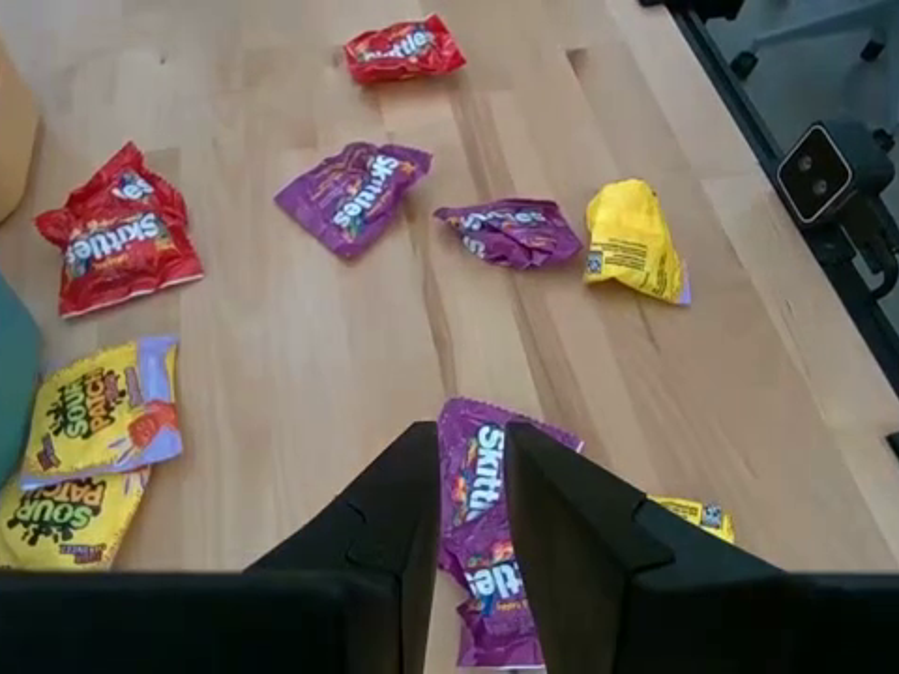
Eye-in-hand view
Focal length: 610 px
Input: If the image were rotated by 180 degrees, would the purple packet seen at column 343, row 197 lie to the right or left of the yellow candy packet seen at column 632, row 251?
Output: right
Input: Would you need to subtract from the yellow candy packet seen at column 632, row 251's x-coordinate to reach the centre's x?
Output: yes
